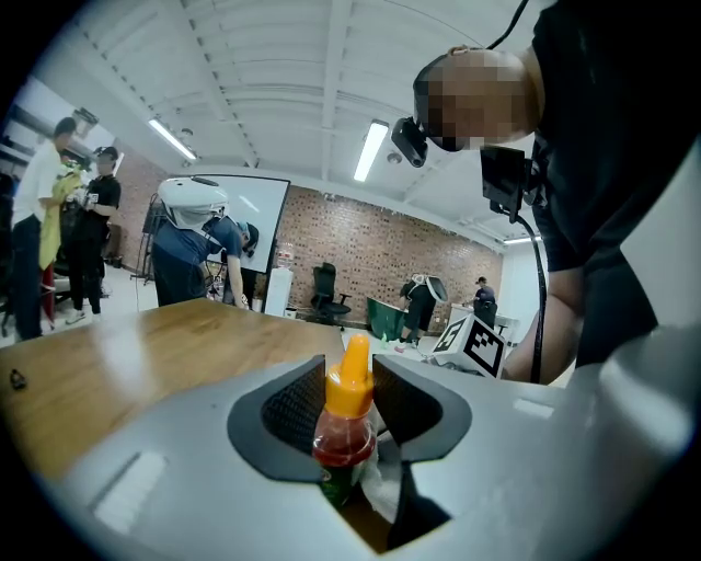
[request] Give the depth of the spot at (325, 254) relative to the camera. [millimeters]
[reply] Around 3249 mm
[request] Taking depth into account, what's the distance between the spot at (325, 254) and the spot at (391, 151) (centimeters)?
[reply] Around 219.0 cm
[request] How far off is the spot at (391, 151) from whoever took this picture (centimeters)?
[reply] Around 224.4 cm
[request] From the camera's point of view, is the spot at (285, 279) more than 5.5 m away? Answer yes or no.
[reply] No
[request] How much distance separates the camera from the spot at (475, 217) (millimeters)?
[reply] Around 3441 mm
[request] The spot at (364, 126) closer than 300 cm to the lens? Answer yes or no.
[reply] Yes
